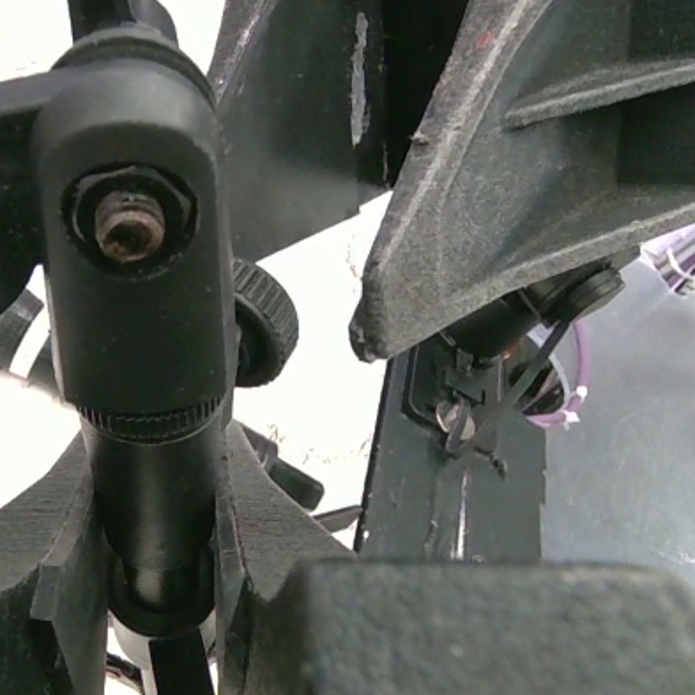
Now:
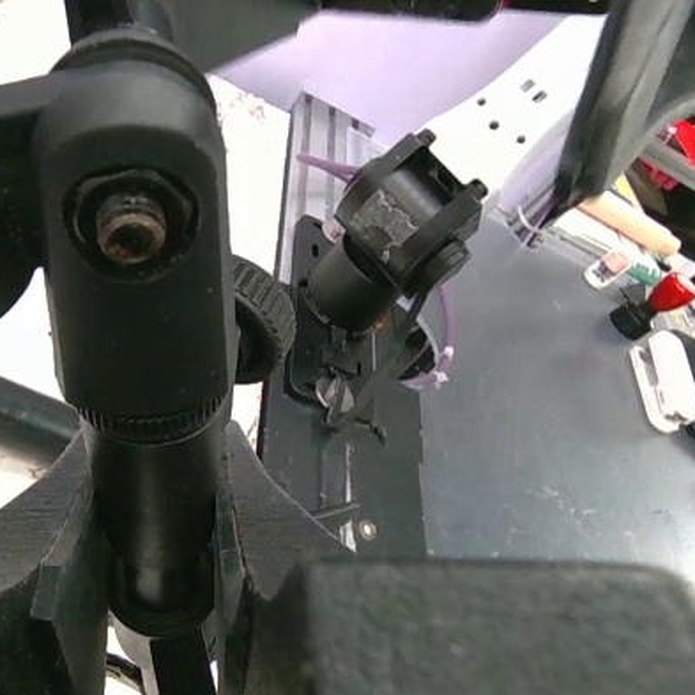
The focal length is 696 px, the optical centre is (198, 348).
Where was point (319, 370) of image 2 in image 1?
[440, 393]
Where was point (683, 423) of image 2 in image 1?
out of view
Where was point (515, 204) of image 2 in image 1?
[665, 246]
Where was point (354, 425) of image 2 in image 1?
[474, 454]
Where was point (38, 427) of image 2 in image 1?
hidden
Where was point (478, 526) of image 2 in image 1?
hidden
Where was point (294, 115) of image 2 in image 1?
hidden
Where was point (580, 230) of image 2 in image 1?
out of view
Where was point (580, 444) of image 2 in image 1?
out of view
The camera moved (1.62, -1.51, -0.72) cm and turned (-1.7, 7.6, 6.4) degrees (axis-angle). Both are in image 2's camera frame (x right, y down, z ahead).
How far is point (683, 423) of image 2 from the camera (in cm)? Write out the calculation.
Same point in image 1: out of view, so can't triangulate
Estimated depth ≈ 65.3 cm
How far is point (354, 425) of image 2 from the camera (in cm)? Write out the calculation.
Same point in image 1: (474, 454)
Lens distortion: small
Without the rotation = (474, 454) rotated by (1.7, -7.6, -6.4) degrees = (380, 404)
Disparity in x = 380 - 354 = 26 px
Pixels from centre = 380 - 198 = 182 px
Depth = (focal length × move right - pixels from centre × move ahead) / disparity = (696 × 1.62 - 182 × (-0.72)) / 26 = (1127.52 - (-131.04)) / 26 = 1258.56 / 26 = 48.4 cm
